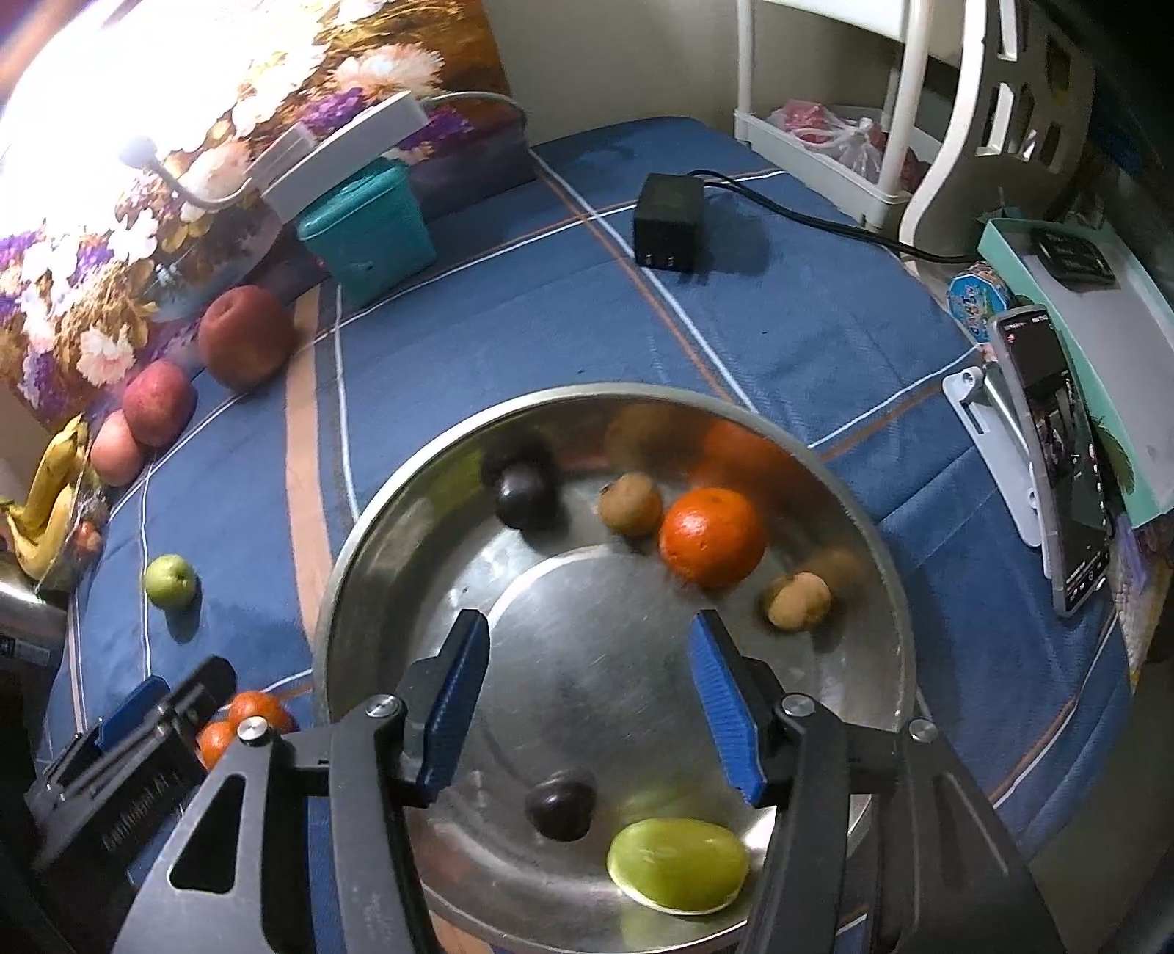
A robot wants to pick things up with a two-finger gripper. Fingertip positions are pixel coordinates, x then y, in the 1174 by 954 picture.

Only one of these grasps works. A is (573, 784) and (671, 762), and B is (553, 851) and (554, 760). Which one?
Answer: B

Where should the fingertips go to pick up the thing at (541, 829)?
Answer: [[508, 778], [617, 833]]

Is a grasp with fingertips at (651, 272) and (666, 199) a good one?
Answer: Yes

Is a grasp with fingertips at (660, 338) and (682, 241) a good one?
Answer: No

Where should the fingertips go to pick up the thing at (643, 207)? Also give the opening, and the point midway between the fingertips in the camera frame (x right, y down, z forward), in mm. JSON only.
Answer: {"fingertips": [[624, 227], [719, 237]], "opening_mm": 60, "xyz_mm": [55, -172, 242]}

